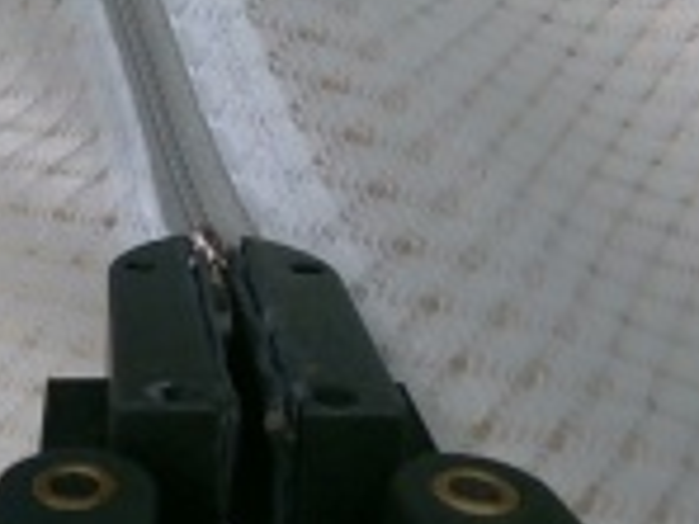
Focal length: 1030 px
**Question:** What's the 3D distance the surface at 252,328 to the grey zipper near 115,11? [centimetres] Round it.
**Answer:** 8cm

**Question:** What's the 3D distance the surface at 663,77 to the surface at 139,101? [centimetres] Round it.
**Answer:** 8cm

**Question:** What's the 3D distance the surface at 332,290 to the surface at 35,417? [centimetres] Round it.
**Answer:** 6cm

**Question:** What's the 3D distance the surface at 309,498 to the surface at 469,92? [centimetres] Round it.
**Answer:** 10cm

**Question:** The grey zipper near 115,11 — depth? [centimetres] Round it.
**Answer:** 15cm

**Question:** Quick one: depth of the surface at 309,498? [centimetres] Round it.
**Answer:** 7cm

